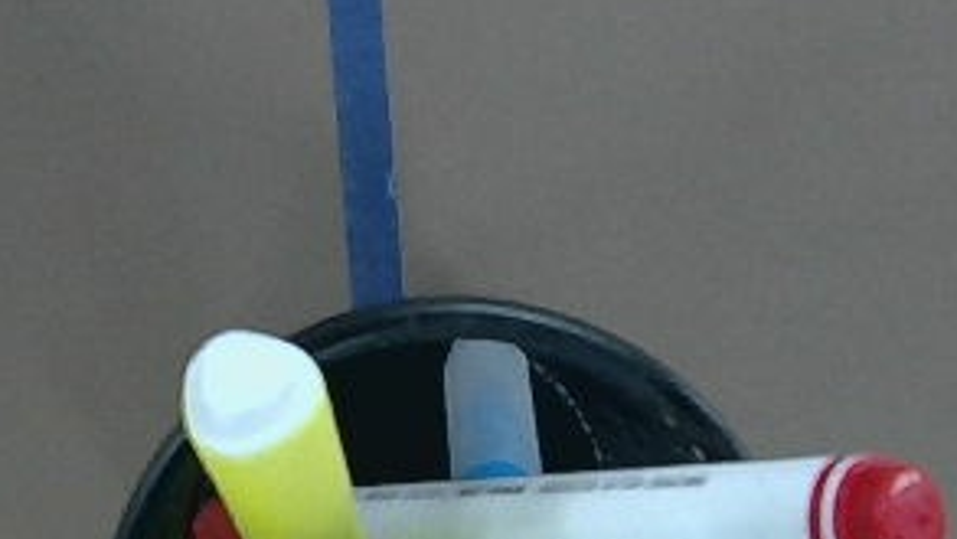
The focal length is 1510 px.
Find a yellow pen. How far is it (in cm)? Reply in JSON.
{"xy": [259, 423], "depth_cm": 16.6}
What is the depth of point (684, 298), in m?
0.287
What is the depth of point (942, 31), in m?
0.286
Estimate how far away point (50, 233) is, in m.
0.278
